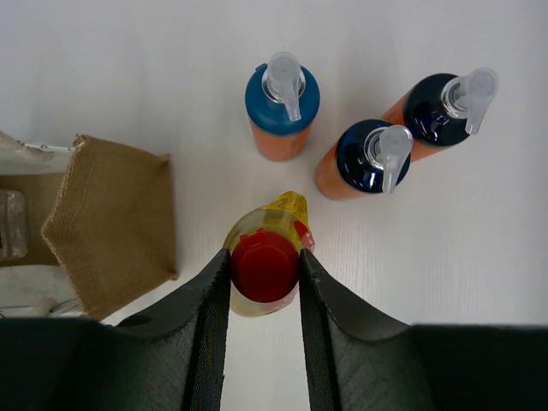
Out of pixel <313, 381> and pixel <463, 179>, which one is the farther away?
pixel <463, 179>
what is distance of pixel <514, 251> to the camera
37.4 centimetres
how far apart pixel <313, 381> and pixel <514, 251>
37.8 centimetres
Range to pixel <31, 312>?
23.0 centimetres
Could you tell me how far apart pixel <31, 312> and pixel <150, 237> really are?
11.9 centimetres
